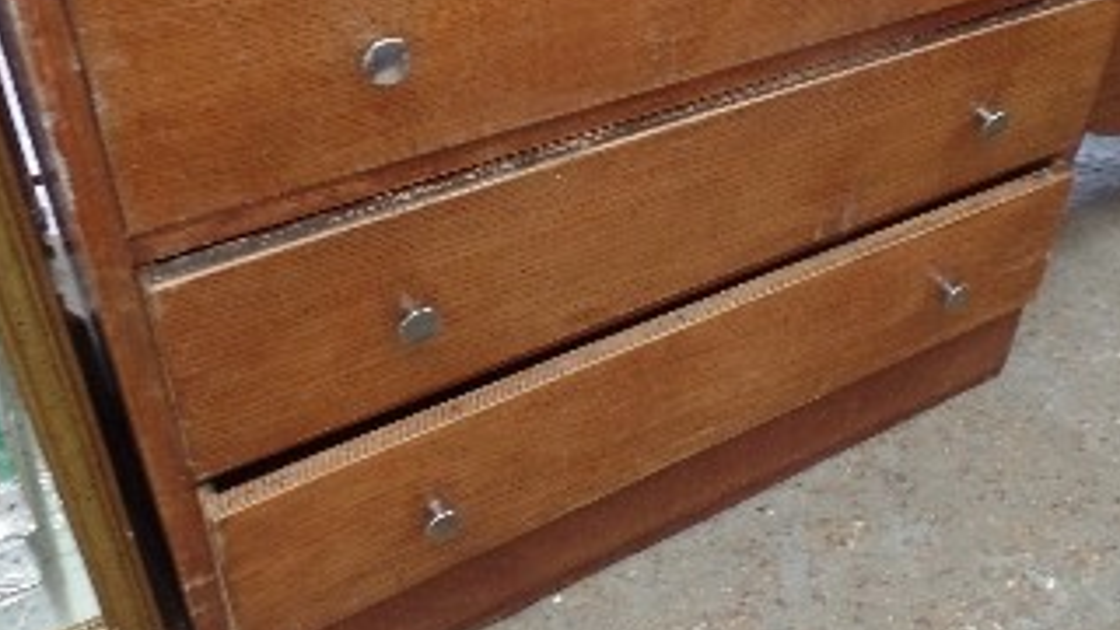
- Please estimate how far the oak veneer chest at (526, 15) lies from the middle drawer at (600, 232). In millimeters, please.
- approx 190 mm
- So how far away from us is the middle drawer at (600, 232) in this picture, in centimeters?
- 115.3 cm.
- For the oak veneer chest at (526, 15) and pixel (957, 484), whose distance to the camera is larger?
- Pixel (957, 484) is further.
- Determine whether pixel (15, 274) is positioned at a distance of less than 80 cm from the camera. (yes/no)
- No.
